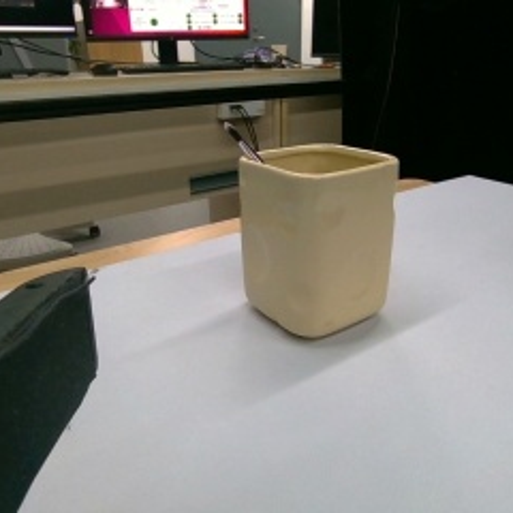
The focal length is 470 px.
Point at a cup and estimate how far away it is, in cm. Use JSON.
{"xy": [319, 191], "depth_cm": 25.4}
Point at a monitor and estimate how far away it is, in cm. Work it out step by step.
Pixel: (135, 26)
Edges: (86, 32), (249, 32)
Apparent size = 249 − 86 = 163 px
Actual size ≈ 58.9 cm
Distance = focal length × actual size ÷ apparent size = 470 × 58.9 ÷ 163 = 169.8 cm
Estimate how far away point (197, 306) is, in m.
0.347
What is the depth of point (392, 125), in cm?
125.0
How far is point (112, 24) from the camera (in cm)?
160.8
